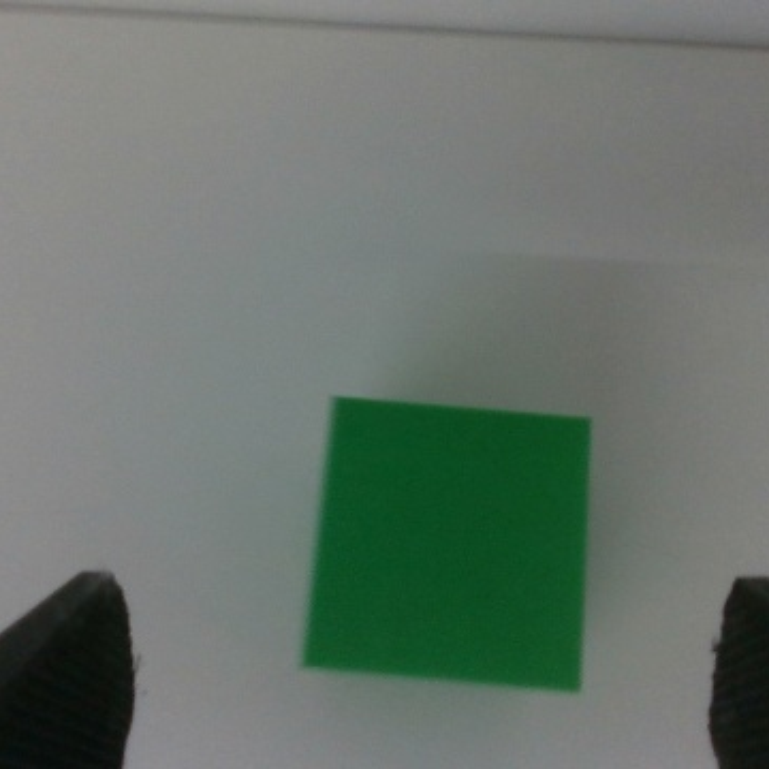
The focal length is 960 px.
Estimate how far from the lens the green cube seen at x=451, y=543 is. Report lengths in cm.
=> Maybe 17.8 centimeters.
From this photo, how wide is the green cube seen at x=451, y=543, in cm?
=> Roughly 5.0 centimeters.
